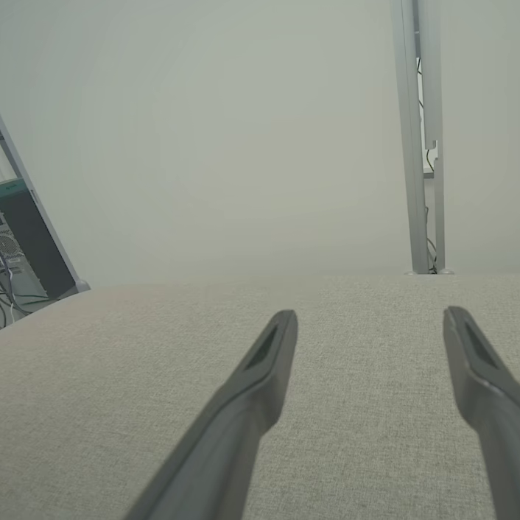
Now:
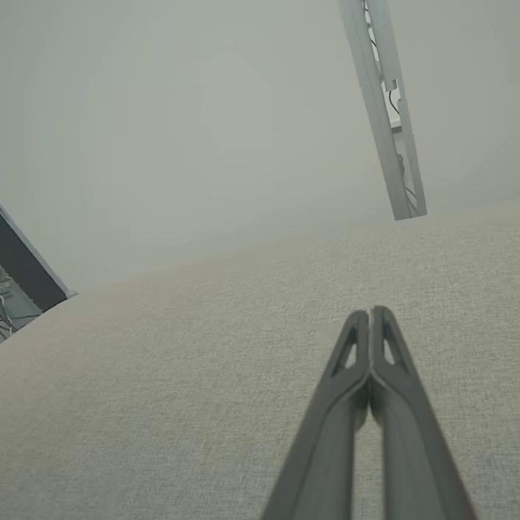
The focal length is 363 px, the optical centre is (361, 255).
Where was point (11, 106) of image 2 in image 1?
[64, 97]
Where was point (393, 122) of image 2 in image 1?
[426, 168]
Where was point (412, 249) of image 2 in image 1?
[434, 310]
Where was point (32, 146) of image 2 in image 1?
[76, 138]
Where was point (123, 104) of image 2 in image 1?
[171, 114]
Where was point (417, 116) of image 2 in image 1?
[451, 172]
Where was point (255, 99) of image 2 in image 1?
[297, 132]
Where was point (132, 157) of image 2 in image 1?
[169, 165]
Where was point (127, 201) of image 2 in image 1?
[155, 204]
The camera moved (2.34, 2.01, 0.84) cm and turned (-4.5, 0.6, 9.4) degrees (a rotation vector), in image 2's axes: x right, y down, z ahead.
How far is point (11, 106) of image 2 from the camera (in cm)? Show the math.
Match in image 1: (64, 97)
Lens distortion: too large to triangulate
Depth ≈ 68.0 cm
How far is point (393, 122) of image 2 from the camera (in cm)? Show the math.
Match in image 1: (426, 168)
Lens distortion: small
With the camera's turn undone = (426, 168) rotated by (4.5, -0.6, -9.4) degrees = (406, 128)
Shift in x = 406 − 393 = 13 px
Pixels from centre = 406 − 361 = 45 px
Depth = (focal length × move right − pixels from centre × move ahead) ÷ shift = (363 × 2.34 − 45 × 0.84) ÷ 13 = (849.42 − 37.8) ÷ 13 = 811.62 ÷ 13 = 62.4 cm
